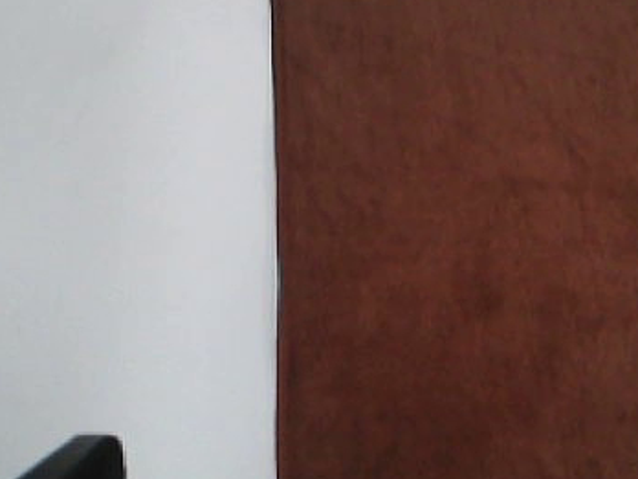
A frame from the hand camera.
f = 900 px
depth at point x=347, y=66 - 0.442 m.
depth at point x=481, y=467 - 0.375 m.
depth at point x=624, y=112 - 0.517 m.
depth at point x=536, y=397 - 0.402 m.
depth at point x=8, y=457 - 0.304 m.
depth at point x=138, y=15 - 0.404 m.
line length point x=8, y=457 to point x=624, y=112 - 0.378 m.
point x=74, y=237 camera distance - 0.347 m.
